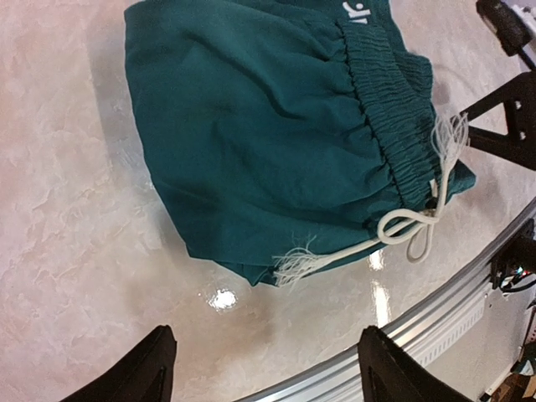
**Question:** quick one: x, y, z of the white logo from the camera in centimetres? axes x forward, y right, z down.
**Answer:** 24.2, 9.1, -18.6

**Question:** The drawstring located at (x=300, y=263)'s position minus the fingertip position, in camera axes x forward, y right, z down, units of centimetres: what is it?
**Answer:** 9.9, 2.2, -0.7

